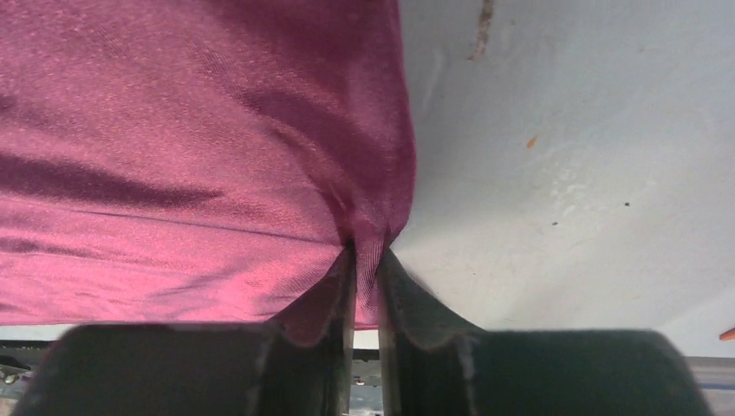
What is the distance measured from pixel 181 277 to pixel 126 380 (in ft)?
0.516

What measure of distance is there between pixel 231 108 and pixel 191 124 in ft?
0.043

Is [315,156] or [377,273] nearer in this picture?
[315,156]

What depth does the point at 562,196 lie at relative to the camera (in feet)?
0.370

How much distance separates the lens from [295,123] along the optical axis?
9.1 cm

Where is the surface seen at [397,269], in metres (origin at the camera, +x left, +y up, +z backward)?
(-0.008, -0.019, -0.112)

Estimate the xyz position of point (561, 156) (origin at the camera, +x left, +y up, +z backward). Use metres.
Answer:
(-0.050, 0.014, -0.098)

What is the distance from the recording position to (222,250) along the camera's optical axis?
147mm

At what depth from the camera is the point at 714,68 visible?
0.074m

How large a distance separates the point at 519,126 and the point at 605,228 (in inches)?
2.52

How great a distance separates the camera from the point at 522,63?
0.075 m

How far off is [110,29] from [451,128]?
2.94 inches

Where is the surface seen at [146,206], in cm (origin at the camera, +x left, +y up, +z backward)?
(7.3, 0.1, -12.2)

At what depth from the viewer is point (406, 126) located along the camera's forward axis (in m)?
0.090

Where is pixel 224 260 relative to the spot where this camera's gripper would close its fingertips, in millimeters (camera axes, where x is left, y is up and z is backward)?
(59, -5, -4)

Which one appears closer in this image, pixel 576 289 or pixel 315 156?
pixel 315 156

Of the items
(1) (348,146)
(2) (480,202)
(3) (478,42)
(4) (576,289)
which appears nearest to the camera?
(3) (478,42)

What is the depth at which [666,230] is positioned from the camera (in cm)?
12.6

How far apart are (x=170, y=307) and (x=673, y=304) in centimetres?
26.5

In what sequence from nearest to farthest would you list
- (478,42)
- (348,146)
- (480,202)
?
(478,42) → (348,146) → (480,202)

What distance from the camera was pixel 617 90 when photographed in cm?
8.0

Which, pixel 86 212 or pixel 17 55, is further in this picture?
pixel 86 212

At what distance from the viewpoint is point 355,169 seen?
10.3 cm

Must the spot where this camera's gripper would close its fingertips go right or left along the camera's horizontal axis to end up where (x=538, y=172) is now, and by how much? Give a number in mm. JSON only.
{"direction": "right", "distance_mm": 49}

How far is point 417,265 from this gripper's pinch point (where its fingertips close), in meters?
0.025

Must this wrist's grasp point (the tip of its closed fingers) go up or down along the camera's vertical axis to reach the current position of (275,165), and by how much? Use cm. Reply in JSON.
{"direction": "up", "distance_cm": 2.9}

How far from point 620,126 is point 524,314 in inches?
5.70
